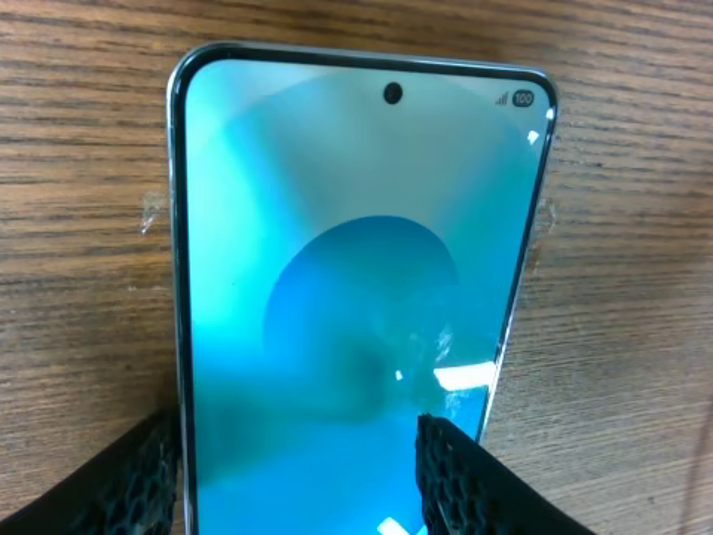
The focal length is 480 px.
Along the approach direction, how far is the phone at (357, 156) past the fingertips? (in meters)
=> 0.010 meters.
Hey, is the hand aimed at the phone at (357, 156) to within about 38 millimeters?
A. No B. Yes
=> A
